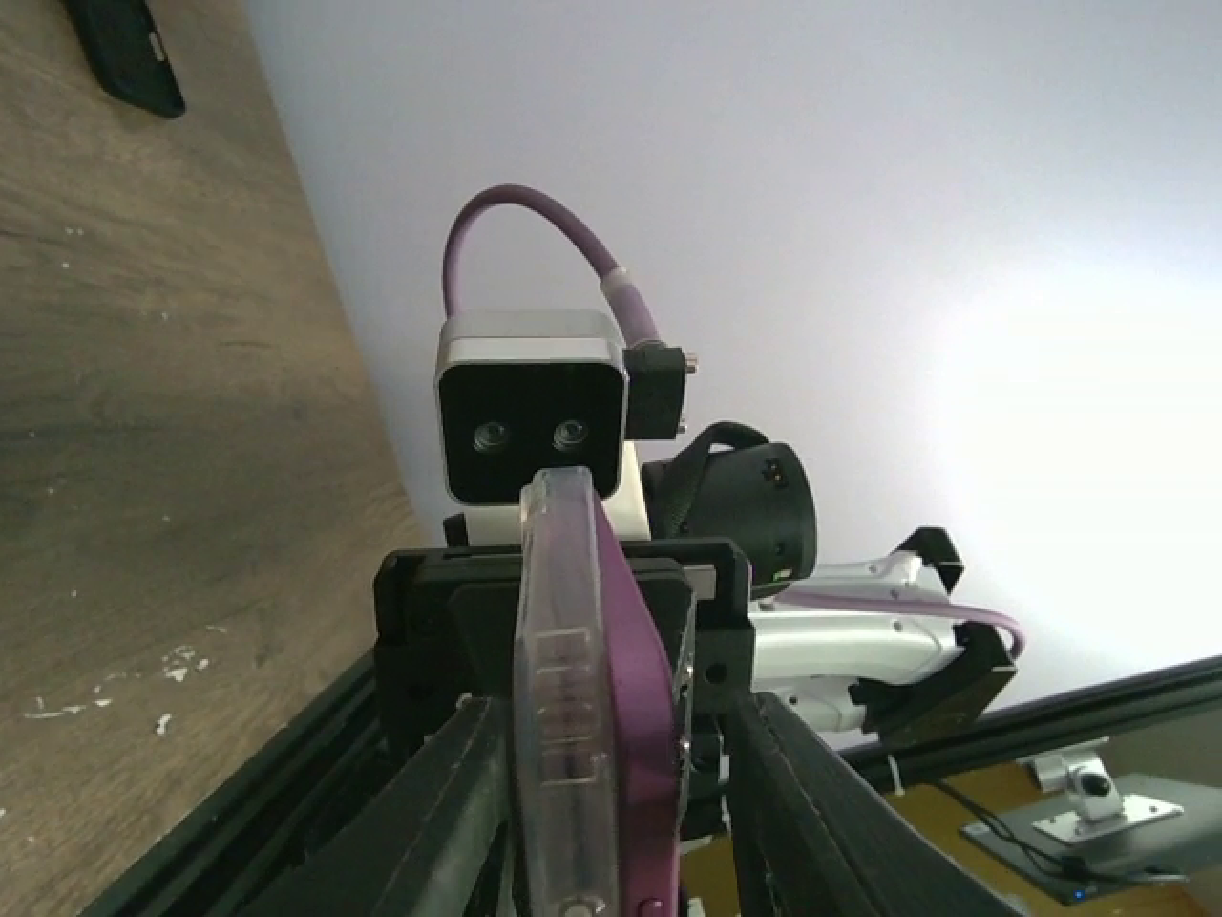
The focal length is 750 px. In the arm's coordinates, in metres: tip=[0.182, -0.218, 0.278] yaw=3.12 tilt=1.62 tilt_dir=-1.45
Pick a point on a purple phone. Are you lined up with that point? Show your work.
Purple phone: at (646, 755)
Going straight down, the gripper lands: left of the picture
Error right in the picture: about -0.005 m (measured parallel to the ground, though from here the point appears right of the landing spot)
Error up in the picture: about -0.012 m
Picture right, in the arm's axes = (cos(yaw), sin(yaw)) = (cos(3.12), sin(3.12)) = (-1.000, 0.022)
Picture up, in the arm's axes = (-sin(yaw), cos(yaw)) = (-0.022, -1.000)
Move = error right * picture right + error up * picture up = -0.005 * (-1.000, 0.022) + (-0.012) * (-0.022, -1.000) = (0.005, 0.012) m
New position = tip + move = (0.182, -0.218) + (0.005, 0.012) = (0.187, -0.206) m
Distance to move = sqrt(0.005^2 + 0.012^2) = 0.013 m
Lined up (within 0.02 m)? 0.013 < 0.02, so yes
